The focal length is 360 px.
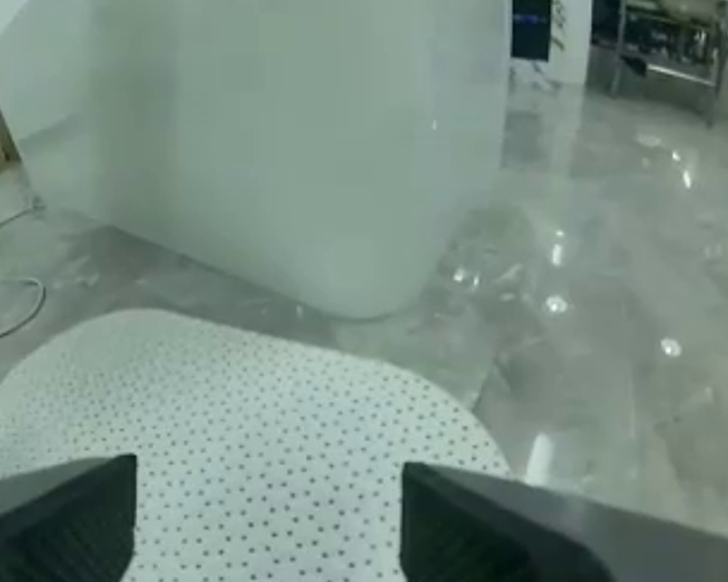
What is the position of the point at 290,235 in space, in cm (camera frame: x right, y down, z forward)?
(-9.3, -7.2, 45.9)

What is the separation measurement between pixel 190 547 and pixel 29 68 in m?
1.018

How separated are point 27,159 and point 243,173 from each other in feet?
3.520

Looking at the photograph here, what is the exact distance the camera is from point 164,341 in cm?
45.1

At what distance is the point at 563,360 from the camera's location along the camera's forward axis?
0.449 m

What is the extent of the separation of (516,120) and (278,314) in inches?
54.45

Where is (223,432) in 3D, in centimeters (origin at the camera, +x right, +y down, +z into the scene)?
(-14.4, 15.4, 35.1)

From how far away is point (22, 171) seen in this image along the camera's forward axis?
1.455 metres

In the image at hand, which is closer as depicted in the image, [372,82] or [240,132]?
[372,82]

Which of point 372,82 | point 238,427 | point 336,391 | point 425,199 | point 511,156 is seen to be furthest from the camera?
point 511,156

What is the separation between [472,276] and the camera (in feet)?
1.906

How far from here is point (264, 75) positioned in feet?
1.097

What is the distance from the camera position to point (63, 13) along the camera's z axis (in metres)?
0.384

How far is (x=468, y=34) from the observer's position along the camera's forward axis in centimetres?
44.4

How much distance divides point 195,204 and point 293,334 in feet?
0.870

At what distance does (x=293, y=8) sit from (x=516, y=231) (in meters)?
0.558

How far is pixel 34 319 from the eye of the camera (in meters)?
0.475

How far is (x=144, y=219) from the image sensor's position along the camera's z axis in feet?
2.092

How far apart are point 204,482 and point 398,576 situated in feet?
0.645

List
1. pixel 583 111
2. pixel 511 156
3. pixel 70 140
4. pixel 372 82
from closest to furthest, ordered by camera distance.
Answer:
pixel 372 82
pixel 70 140
pixel 511 156
pixel 583 111

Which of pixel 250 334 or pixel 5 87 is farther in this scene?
pixel 5 87

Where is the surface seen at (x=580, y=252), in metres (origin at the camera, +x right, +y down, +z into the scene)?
(0.392, -0.066, 0.639)

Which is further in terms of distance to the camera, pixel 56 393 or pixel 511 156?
pixel 511 156
